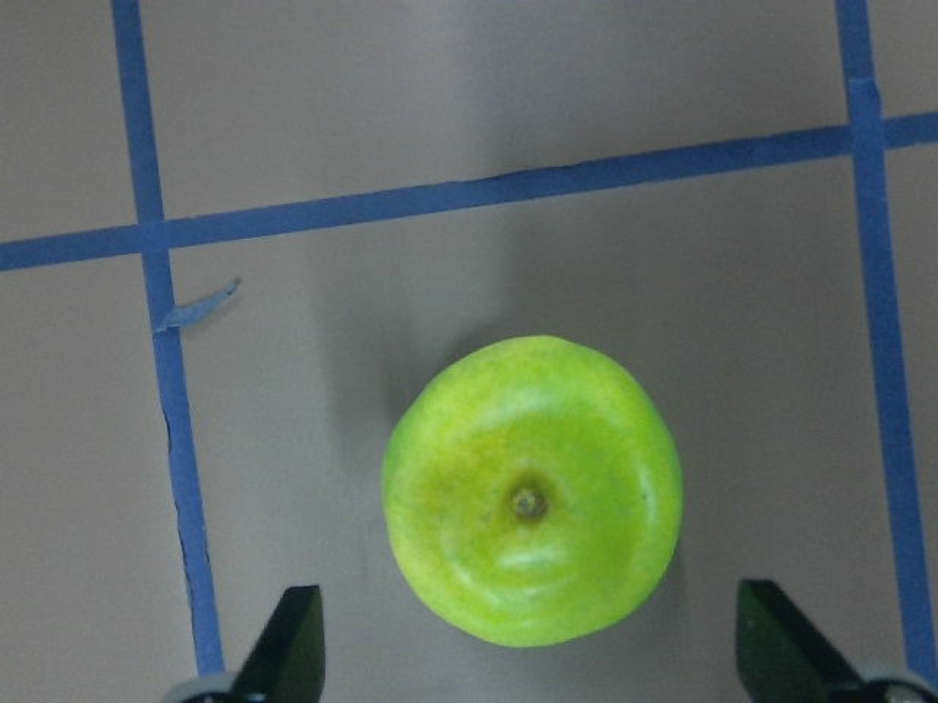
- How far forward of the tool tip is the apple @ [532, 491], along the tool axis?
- 1.2 cm
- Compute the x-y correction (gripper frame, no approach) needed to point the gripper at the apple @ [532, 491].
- 0.2 cm right, then 2.2 cm up
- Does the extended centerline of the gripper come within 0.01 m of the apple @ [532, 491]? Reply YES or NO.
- NO
